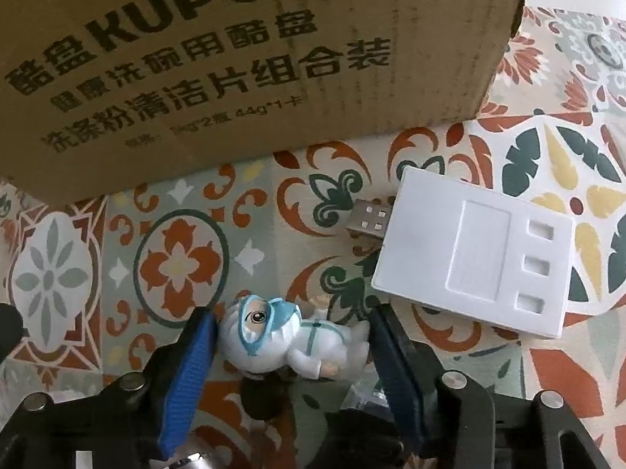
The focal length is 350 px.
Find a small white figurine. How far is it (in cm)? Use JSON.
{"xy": [265, 336], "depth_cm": 10.5}
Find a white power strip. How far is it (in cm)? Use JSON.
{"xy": [476, 252], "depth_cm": 10.9}
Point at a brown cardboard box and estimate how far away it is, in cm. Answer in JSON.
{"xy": [123, 12], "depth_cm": 6.9}
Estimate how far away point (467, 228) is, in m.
0.11
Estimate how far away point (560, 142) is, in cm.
12.9
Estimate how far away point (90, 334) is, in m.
0.15
